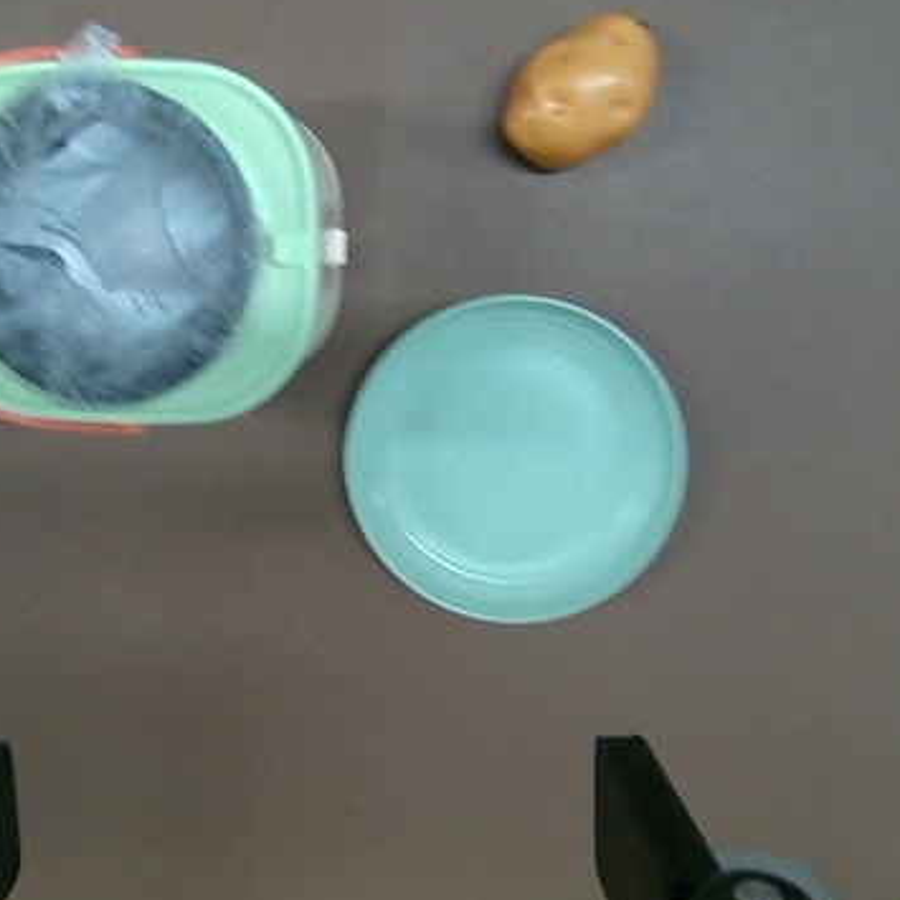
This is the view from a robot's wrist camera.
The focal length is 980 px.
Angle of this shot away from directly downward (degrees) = 12
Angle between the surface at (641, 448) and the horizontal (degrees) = 21
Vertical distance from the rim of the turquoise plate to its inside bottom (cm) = 1.7
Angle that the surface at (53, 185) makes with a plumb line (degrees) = 89
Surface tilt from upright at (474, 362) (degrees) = 82
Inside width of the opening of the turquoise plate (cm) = 18.7
